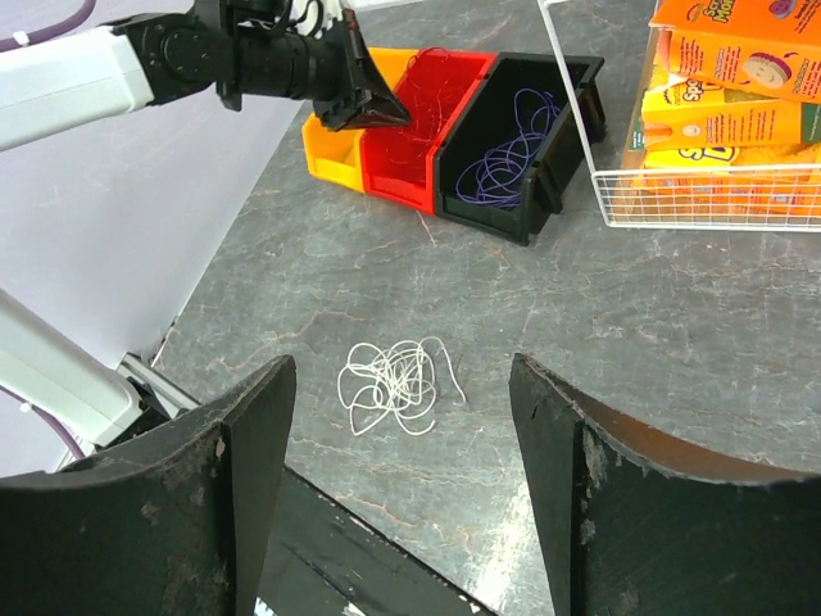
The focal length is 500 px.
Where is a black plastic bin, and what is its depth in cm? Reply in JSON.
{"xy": [485, 125], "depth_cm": 54.2}
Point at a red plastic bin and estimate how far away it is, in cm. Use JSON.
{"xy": [438, 86], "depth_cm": 60.9}
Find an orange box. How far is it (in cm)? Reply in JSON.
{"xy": [760, 48], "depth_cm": 31.5}
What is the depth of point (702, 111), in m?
0.365
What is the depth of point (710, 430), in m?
0.365
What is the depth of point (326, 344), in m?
0.592
